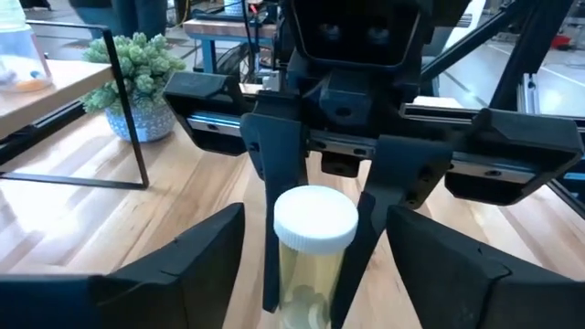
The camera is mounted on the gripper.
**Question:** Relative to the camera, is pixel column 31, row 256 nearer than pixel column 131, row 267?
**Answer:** Nope

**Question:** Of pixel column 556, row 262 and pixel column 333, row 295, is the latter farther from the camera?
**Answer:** Nope

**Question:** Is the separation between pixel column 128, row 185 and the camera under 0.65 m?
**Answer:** Yep

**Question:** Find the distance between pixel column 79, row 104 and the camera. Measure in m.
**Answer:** 0.505 m

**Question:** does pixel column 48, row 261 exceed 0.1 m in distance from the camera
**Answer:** Yep

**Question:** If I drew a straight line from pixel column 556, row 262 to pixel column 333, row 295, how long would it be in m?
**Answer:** 0.299 m

